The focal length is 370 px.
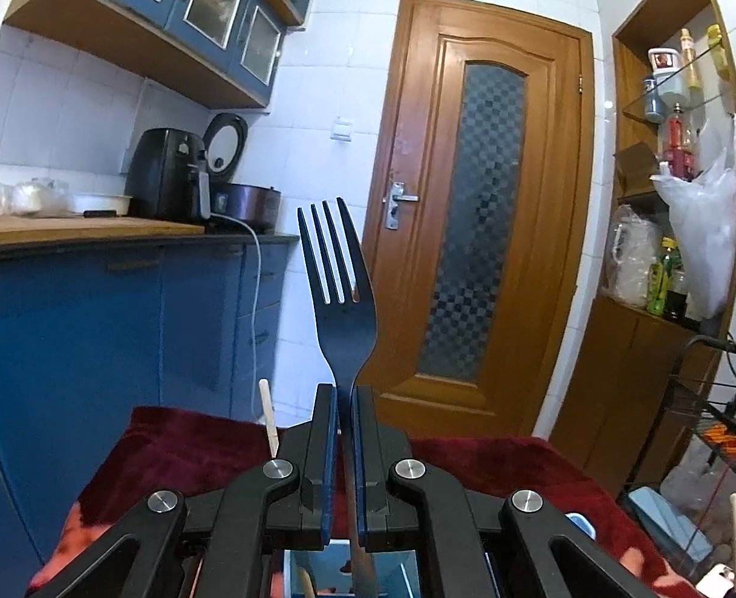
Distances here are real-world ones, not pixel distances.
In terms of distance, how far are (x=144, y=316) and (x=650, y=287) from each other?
4.600 feet

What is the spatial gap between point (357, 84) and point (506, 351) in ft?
4.04

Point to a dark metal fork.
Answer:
(338, 302)

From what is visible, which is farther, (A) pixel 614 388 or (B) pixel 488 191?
(B) pixel 488 191

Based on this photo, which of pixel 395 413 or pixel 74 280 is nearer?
pixel 74 280

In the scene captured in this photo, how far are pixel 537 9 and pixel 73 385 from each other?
6.657 feet

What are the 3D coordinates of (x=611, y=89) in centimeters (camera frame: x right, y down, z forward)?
(101.9, -85.3, 111.6)

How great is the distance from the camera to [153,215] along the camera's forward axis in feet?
2.95

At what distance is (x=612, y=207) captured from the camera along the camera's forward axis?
1.15 metres

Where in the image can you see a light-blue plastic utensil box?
[413,591]

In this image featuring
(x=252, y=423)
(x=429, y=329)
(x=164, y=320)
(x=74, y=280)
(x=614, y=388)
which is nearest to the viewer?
(x=252, y=423)

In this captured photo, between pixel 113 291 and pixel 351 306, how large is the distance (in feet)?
2.12

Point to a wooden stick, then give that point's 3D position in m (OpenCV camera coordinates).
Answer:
[268, 415], at (-0.050, 0.059, 0.179)

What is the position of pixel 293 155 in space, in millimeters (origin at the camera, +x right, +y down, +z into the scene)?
(-302, -587, 1428)

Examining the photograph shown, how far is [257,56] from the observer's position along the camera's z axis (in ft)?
3.88

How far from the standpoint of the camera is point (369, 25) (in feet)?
4.22

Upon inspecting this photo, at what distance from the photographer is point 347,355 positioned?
0.12 m

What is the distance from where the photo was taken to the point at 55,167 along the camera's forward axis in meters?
0.74

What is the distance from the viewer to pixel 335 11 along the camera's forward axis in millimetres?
1293

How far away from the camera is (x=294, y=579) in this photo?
0.14m
